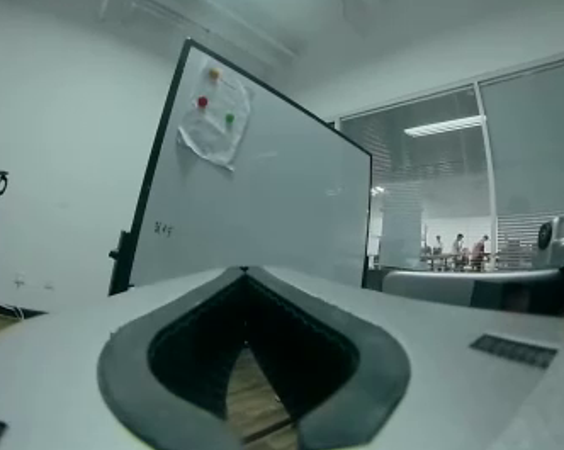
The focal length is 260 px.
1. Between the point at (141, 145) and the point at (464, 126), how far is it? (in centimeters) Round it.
It's about 282 centimeters.
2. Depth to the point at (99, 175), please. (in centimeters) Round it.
The camera is 198 centimeters from the point at (99, 175).
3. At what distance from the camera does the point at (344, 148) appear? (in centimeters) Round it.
Around 118 centimeters.
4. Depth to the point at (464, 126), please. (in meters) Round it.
About 1.64 meters.
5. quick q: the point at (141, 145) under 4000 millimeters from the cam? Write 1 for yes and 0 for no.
1
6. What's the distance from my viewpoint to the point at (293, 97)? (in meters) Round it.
Looks like 2.78 meters.
